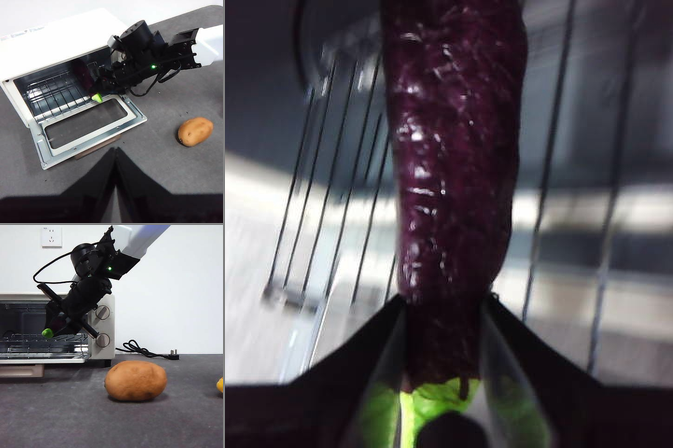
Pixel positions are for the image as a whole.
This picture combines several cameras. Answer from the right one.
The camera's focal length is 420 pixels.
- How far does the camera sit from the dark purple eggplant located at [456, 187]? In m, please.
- 0.105 m.
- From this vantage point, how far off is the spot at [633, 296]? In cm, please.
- 18.7 cm.
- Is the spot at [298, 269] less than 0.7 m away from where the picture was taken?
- Yes.
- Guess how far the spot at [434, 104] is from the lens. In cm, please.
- 10.3 cm.
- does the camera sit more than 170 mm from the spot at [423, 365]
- No.
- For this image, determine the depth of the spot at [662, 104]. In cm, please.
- 18.4 cm.
